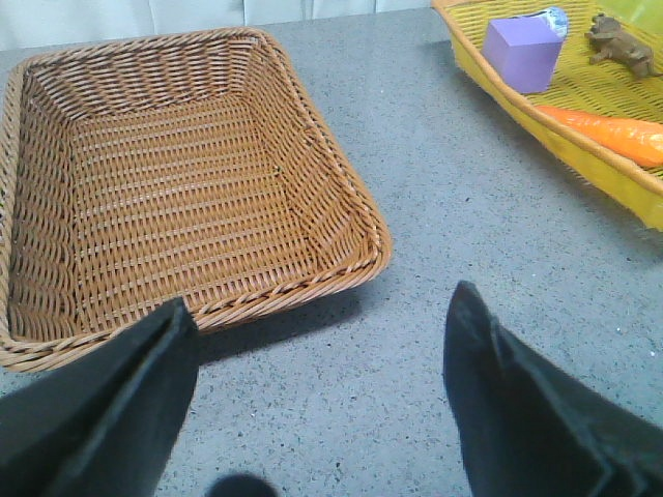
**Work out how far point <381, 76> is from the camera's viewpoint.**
Around 60.3 cm.

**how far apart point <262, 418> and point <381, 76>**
Around 42.7 cm.

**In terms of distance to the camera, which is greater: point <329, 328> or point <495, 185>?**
Point <495, 185>.

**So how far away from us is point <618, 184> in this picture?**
Around 40.3 cm.

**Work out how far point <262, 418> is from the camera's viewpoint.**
Around 31.2 cm.

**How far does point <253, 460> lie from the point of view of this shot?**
Around 29.6 cm.

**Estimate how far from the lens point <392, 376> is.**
Around 33.5 cm.

